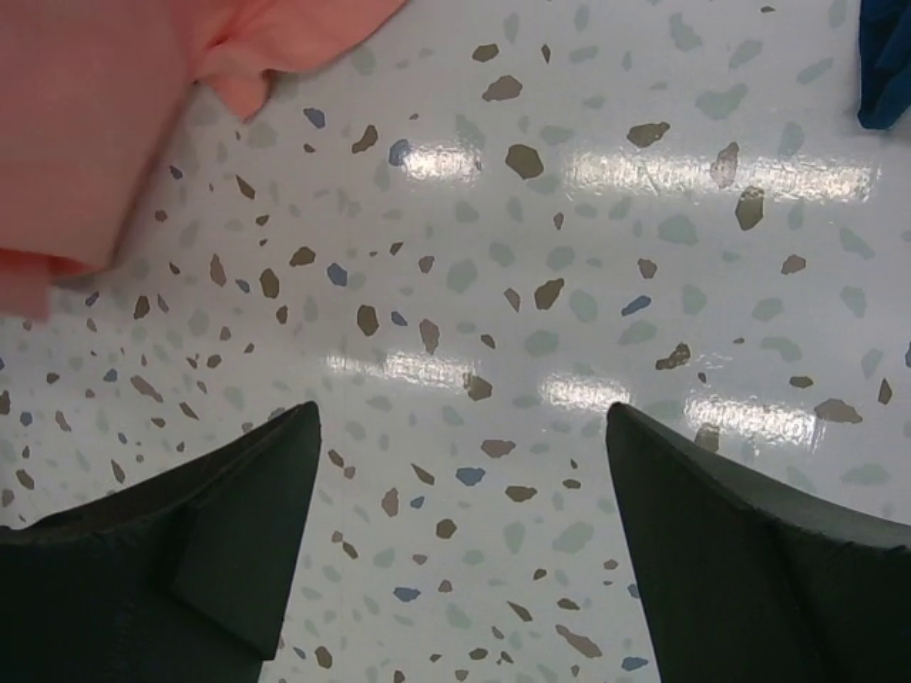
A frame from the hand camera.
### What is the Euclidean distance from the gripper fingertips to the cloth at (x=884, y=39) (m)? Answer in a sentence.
The separation between the fingertips and the cloth at (x=884, y=39) measures 0.244 meters.

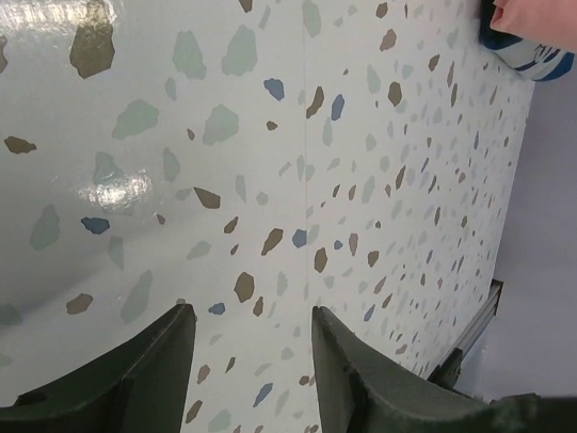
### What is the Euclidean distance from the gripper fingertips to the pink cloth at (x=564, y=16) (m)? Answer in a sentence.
The separation between the fingertips and the pink cloth measures 0.383 meters.

